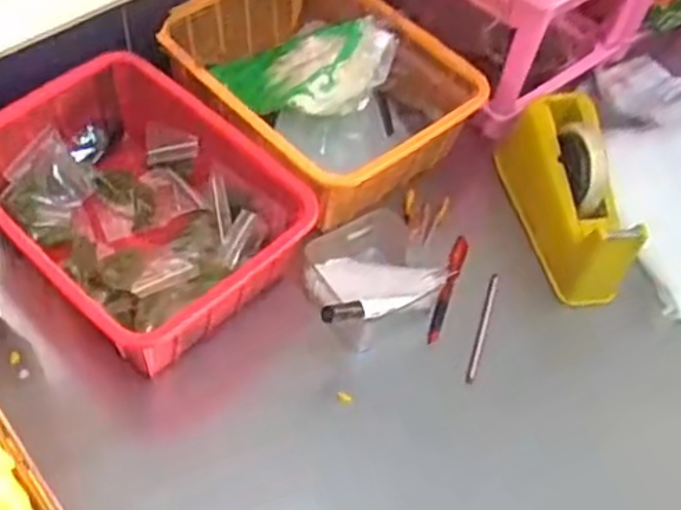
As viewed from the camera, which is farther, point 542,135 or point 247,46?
point 247,46

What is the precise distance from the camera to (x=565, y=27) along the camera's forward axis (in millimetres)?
963

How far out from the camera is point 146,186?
803 mm

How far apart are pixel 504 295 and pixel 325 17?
1.232 feet

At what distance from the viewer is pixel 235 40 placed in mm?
927

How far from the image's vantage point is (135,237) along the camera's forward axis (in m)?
0.791

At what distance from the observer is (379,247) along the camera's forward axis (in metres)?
0.799

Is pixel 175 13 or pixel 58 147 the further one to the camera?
pixel 175 13

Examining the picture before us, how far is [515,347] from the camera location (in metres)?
0.958

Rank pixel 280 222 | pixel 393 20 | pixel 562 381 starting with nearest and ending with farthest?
1. pixel 280 222
2. pixel 393 20
3. pixel 562 381

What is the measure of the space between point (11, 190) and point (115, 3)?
0.733 ft

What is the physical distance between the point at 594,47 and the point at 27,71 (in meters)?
0.619

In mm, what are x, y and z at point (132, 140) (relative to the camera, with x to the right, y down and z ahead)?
(-225, -124, 851)

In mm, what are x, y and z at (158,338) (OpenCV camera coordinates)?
(-153, 71, 659)

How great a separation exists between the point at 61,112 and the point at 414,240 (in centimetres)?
37.9

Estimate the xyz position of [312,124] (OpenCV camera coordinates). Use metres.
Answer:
(-0.030, -0.133, 0.826)

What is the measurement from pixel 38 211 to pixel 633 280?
0.587 metres

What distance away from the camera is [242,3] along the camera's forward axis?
91.3 centimetres

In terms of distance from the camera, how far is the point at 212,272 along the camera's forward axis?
73.2 cm

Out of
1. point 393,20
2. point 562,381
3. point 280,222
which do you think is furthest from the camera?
point 562,381

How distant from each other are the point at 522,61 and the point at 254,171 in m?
0.286

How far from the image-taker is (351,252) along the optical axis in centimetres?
79.1

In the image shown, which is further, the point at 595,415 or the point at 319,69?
the point at 595,415
